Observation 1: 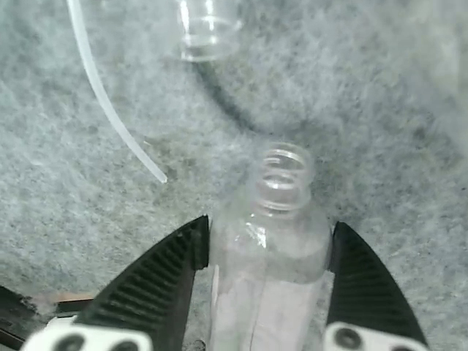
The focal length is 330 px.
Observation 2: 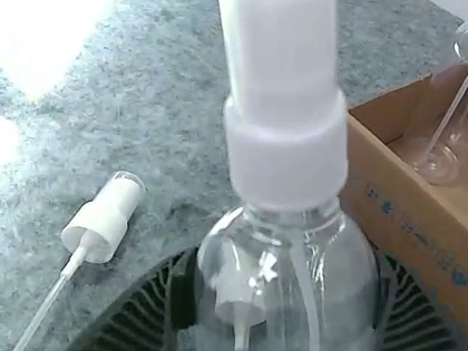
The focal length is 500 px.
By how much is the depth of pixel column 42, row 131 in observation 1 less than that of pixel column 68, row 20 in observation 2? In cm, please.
24.0 centimeters

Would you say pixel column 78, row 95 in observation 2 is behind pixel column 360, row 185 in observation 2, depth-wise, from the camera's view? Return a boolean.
true

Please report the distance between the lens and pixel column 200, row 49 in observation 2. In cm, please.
36.0 centimeters

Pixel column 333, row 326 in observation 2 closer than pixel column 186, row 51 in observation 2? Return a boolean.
true

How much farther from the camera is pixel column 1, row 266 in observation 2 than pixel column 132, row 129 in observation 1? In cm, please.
12.0 centimeters

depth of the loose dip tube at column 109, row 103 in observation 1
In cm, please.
11.1 centimeters

